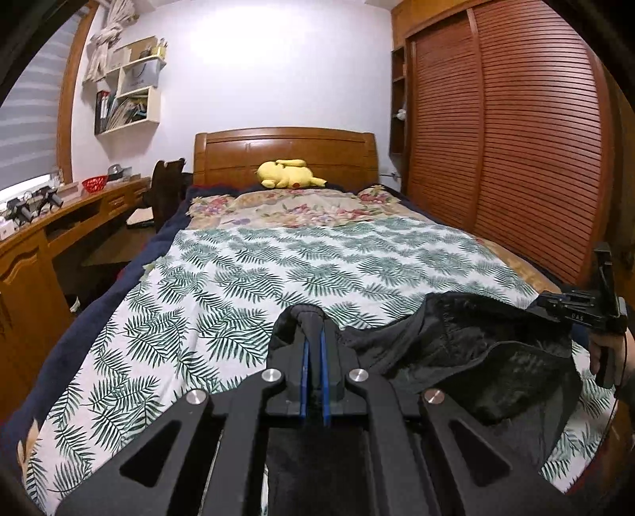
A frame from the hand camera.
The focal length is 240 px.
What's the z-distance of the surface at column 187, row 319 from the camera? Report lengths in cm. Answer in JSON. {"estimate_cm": 43.7}
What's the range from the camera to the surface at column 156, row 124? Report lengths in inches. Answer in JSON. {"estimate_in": 55.5}
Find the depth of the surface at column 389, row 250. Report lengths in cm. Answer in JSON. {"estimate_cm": 81.6}
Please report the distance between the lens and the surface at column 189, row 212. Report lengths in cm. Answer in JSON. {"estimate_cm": 126.0}
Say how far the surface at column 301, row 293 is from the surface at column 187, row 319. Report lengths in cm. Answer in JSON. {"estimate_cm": 27.5}
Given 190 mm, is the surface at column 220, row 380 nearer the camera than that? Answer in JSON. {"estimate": false}
